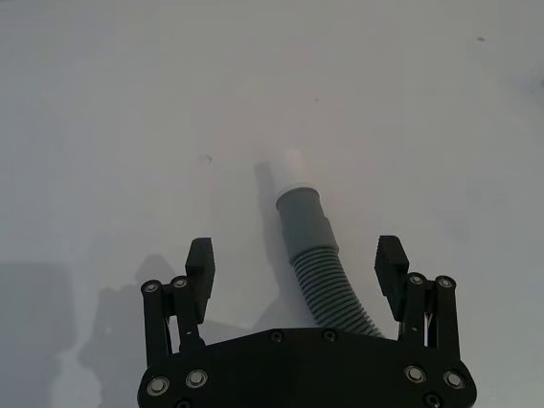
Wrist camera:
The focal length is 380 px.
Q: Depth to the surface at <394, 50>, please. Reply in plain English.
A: The surface at <394, 50> appears at a camera distance of 29.3 centimetres.
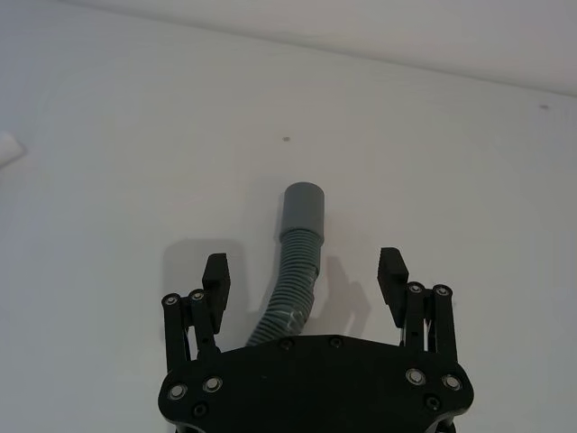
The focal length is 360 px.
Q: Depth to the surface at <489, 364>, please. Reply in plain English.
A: The surface at <489, 364> appears at a camera distance of 18.9 centimetres.
